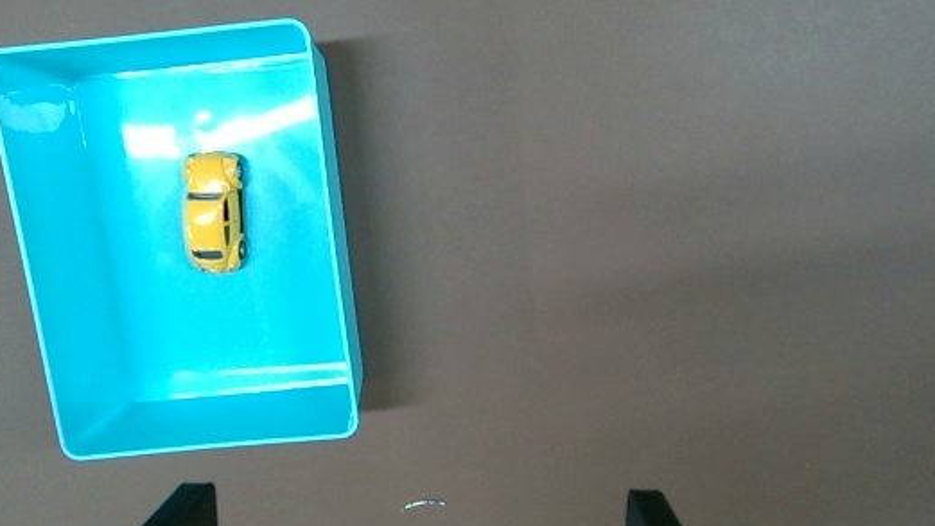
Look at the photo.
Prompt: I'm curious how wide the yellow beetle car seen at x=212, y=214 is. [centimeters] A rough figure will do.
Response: 5

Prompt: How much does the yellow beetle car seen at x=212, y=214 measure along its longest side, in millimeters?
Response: 103

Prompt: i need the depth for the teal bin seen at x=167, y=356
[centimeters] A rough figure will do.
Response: 64

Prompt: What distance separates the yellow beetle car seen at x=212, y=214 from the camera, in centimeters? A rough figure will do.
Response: 59

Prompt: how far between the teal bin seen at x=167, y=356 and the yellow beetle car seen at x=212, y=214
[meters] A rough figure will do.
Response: 0.15

